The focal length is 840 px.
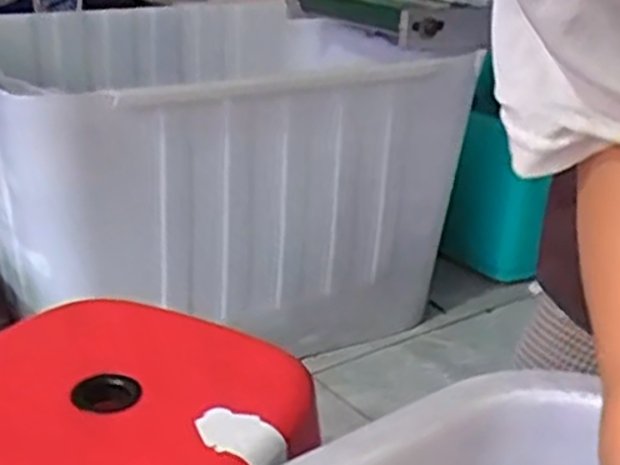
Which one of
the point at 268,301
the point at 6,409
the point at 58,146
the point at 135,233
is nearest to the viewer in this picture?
the point at 6,409

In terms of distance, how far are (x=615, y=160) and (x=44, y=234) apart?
0.760 metres

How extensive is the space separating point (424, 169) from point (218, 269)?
0.325 m

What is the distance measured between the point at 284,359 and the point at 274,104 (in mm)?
463

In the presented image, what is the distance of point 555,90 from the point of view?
13.49 inches

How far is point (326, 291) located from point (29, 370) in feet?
1.965

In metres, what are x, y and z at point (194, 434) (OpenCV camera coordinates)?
(-0.074, 0.129, 0.534)

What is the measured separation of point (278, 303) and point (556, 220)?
66.4 cm

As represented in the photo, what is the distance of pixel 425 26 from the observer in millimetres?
1124

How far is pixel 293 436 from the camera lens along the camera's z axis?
54.8 cm

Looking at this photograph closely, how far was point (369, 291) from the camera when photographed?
3.905 feet

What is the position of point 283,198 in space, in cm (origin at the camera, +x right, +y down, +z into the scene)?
(-3.3, -4.2, 104.3)

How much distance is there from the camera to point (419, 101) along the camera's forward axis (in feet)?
3.633

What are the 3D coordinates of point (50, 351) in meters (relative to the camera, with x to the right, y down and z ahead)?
(-0.189, 0.087, 0.605)

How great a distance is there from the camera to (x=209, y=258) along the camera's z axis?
1.032 meters

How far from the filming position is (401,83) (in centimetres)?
107.7

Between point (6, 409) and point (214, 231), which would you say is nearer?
point (6, 409)

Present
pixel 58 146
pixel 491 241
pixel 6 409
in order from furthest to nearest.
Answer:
1. pixel 491 241
2. pixel 58 146
3. pixel 6 409

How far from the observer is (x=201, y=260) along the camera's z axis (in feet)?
3.377

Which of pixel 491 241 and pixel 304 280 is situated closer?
pixel 304 280

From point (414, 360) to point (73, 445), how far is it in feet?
2.520

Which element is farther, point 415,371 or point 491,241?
point 491,241

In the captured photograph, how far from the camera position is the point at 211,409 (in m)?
0.554
